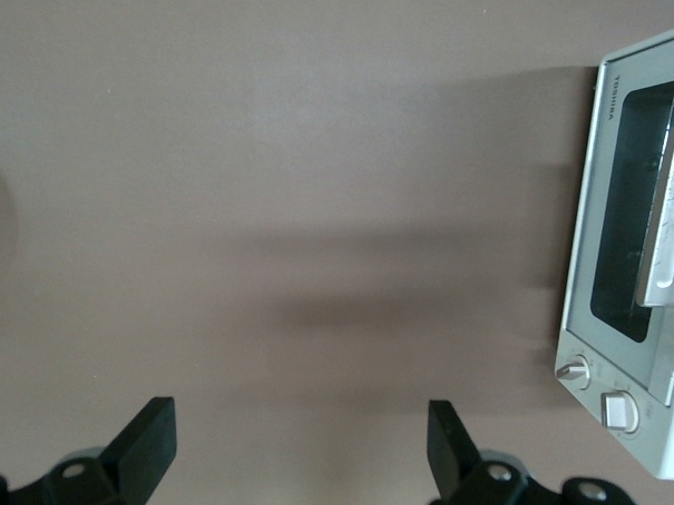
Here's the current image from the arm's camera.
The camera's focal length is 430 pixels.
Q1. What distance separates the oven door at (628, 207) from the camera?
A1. 40.1 centimetres

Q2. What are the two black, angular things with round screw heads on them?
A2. The gripper's fingers

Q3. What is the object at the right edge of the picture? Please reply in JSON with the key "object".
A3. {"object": "toaster oven"}

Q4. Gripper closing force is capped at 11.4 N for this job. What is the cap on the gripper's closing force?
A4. 11.4 N

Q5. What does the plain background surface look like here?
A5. A plain, smooth greyish-beige surface

